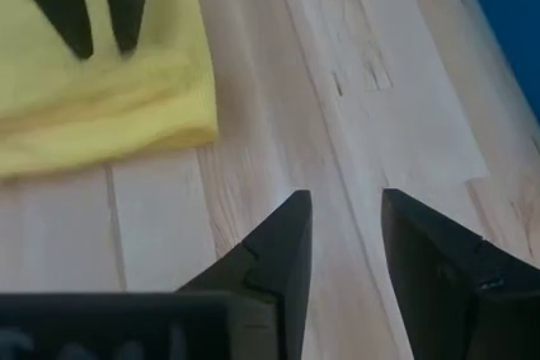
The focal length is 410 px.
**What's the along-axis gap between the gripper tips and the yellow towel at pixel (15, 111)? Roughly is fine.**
Looks like 9 centimetres.

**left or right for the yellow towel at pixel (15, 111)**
Looks like left.

